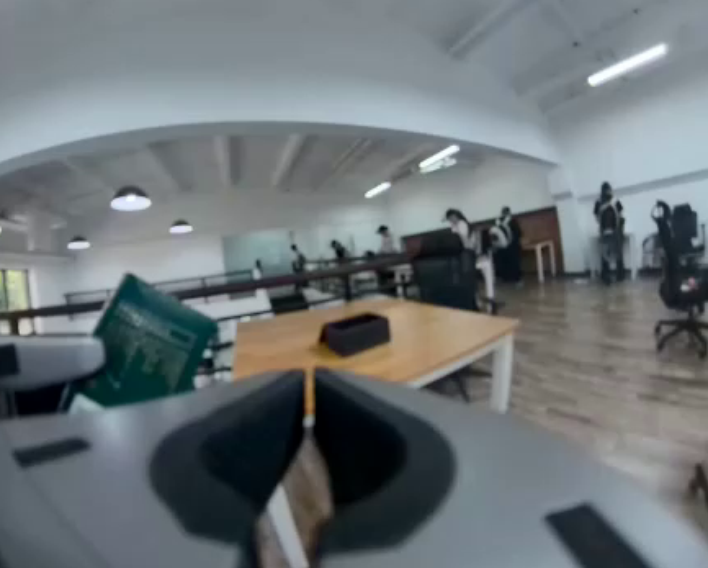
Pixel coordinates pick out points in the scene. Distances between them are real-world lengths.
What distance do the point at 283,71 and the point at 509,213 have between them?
5.010m

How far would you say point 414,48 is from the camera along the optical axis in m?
2.093

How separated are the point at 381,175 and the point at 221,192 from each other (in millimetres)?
4618

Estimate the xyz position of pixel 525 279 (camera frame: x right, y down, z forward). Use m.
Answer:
(3.695, -0.010, 4.934)

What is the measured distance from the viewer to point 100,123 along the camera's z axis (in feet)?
3.027

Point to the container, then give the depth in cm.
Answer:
(355, 331), 81.0 cm

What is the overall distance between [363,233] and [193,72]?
617.8cm

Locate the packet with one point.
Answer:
(154,344)

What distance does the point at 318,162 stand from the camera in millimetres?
5637

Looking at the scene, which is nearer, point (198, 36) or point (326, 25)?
point (198, 36)

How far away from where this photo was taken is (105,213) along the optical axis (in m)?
4.377

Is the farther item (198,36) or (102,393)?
(198,36)

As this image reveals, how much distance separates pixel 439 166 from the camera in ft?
16.461

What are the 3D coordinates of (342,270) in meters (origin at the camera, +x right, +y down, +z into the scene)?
(-0.084, -0.097, 1.860)

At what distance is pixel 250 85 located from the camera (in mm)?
1390

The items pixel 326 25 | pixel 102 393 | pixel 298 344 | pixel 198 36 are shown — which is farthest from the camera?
pixel 326 25

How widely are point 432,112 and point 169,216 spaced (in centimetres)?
652.8

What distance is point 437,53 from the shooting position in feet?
7.390

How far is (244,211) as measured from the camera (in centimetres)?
618.1
